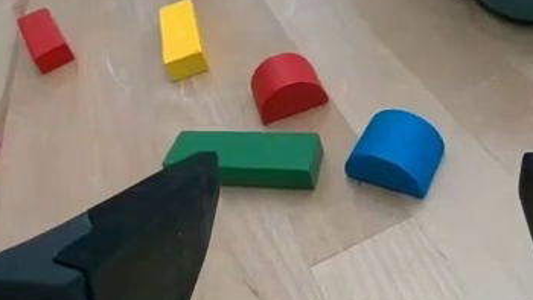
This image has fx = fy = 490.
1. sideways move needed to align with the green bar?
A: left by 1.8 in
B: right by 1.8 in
A
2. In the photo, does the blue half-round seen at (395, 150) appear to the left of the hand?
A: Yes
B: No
B
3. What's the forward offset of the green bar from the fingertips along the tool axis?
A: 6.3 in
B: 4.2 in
B
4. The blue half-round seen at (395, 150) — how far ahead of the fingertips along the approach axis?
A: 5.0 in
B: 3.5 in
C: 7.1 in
B
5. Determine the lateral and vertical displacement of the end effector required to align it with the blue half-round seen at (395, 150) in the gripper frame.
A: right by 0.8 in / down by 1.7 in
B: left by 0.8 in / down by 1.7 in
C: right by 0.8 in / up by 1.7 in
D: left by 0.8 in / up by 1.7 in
A
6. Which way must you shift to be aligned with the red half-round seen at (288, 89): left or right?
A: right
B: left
B
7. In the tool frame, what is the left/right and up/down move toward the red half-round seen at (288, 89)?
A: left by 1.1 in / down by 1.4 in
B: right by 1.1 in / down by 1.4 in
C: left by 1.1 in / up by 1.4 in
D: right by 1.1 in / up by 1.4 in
A
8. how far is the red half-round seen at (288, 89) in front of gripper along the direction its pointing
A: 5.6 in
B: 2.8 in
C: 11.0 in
A
